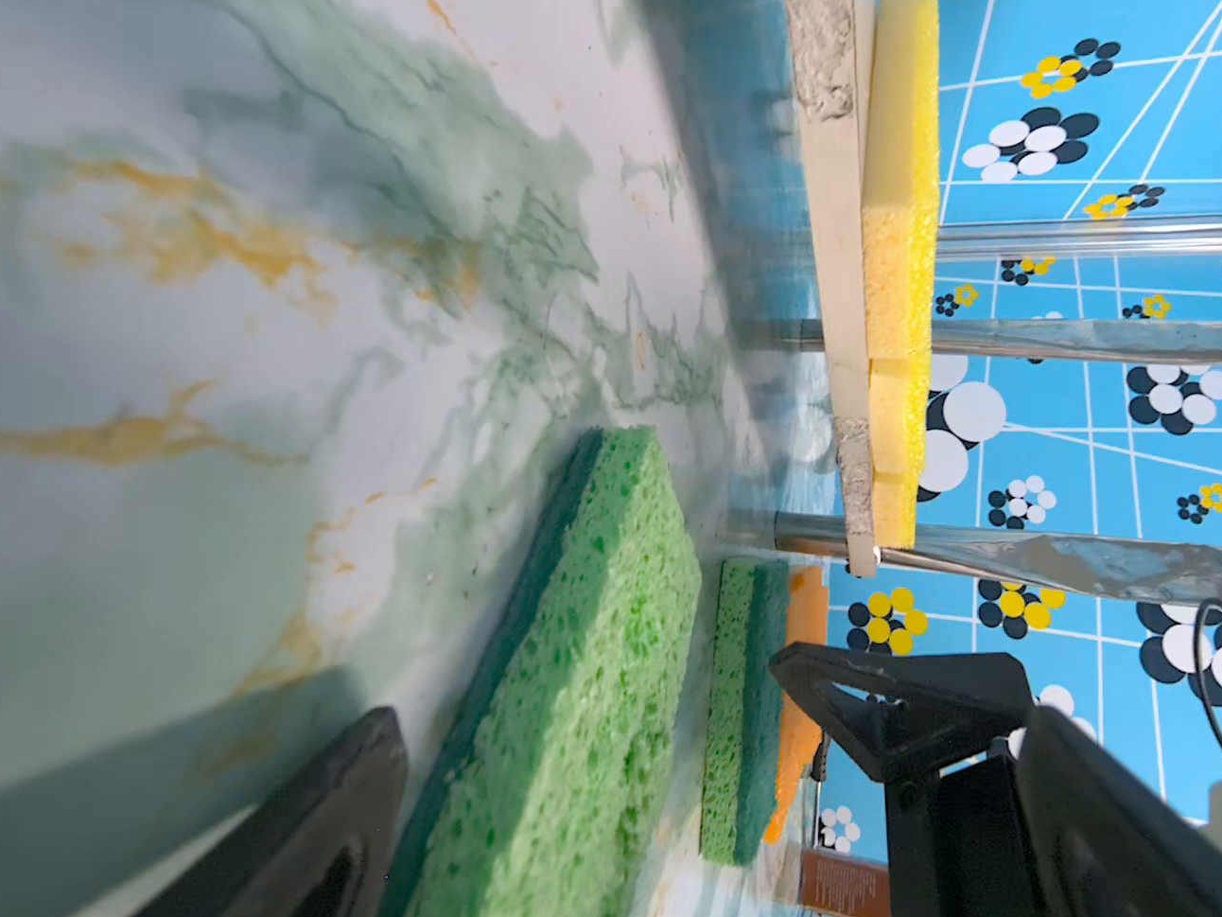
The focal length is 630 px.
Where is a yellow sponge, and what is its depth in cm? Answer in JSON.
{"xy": [904, 86], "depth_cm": 21.1}
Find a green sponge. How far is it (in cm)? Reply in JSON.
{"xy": [753, 583], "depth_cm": 28.8}
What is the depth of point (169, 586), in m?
0.071
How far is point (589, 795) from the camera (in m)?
0.126
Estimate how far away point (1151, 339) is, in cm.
44.9
